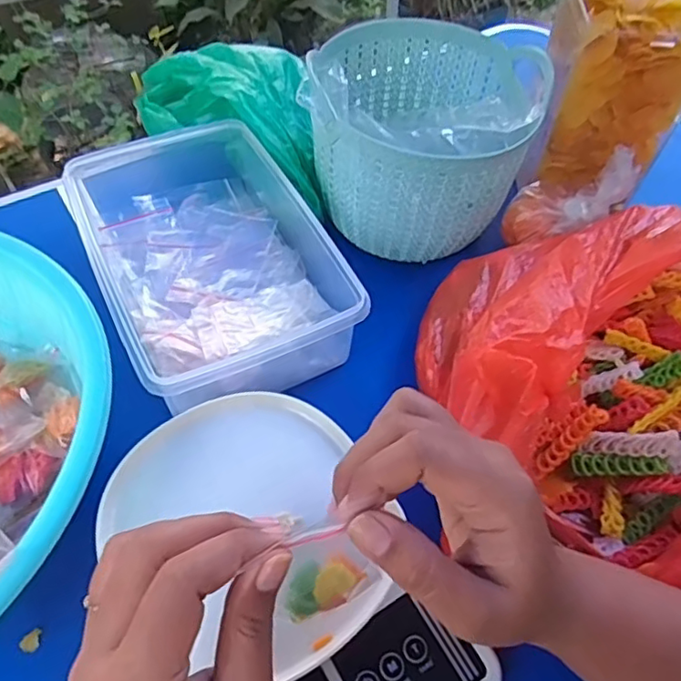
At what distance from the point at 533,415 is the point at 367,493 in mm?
166

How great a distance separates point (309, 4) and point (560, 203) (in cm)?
126.0

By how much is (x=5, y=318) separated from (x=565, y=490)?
1.295 ft

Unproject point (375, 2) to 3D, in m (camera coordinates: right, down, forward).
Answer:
(0.123, -1.199, 2.066)

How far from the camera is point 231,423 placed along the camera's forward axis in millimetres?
353

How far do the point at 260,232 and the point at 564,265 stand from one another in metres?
0.24

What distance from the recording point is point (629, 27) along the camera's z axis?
0.41 metres

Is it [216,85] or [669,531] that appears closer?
[669,531]

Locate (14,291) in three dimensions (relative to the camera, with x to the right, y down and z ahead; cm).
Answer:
(-21.5, -3.2, 38.2)

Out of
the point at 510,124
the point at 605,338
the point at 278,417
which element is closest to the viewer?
the point at 278,417

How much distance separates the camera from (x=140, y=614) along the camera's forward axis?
0.19 meters

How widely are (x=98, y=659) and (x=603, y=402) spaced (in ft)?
1.10

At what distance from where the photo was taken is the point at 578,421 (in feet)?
1.25

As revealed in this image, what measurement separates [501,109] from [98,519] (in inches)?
16.84

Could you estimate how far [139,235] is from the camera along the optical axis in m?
0.48

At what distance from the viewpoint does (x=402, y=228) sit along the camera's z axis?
45.3 cm

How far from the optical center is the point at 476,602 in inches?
8.63

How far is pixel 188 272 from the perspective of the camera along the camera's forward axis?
45.6 cm

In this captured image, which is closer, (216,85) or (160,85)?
(216,85)

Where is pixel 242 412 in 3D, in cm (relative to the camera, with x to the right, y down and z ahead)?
(-5.9, 4.4, 35.4)

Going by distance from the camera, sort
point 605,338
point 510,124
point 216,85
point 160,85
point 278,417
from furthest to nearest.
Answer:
point 160,85
point 216,85
point 510,124
point 605,338
point 278,417

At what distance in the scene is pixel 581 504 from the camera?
37.8 cm

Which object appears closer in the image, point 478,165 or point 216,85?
point 478,165
